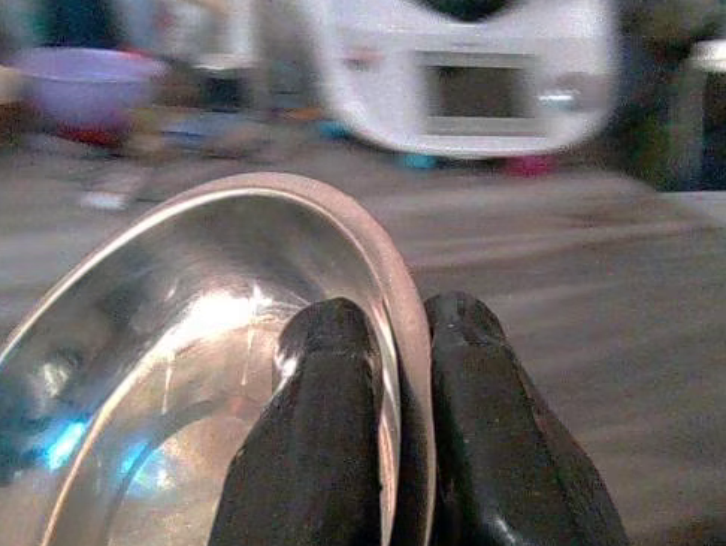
Query: Need the closer of the spot at pixel column 100, row 258 and the spot at pixel column 353, row 391 to the camera. Answer in JSON.
Result: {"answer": "spot at pixel column 353, row 391"}
Query: What's the distance to the spot at pixel column 76, row 241 from the camera position, in millimetres? Answer in JSON.
Result: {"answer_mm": 385}
Query: What distance separates the spot at pixel column 203, row 316 from the camera, in millimetres? Answer in JSON.
Result: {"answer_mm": 164}
